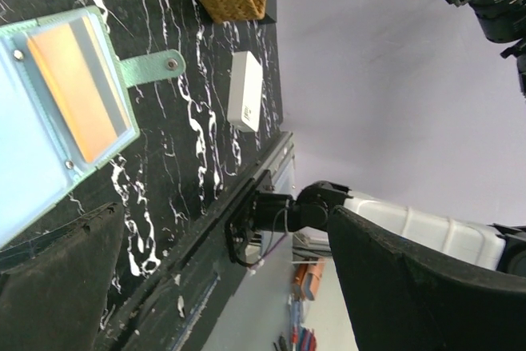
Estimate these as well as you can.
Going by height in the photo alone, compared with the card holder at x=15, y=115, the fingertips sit lower.
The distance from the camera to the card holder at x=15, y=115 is 0.19 m.
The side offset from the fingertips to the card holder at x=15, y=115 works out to 0.12 m left.
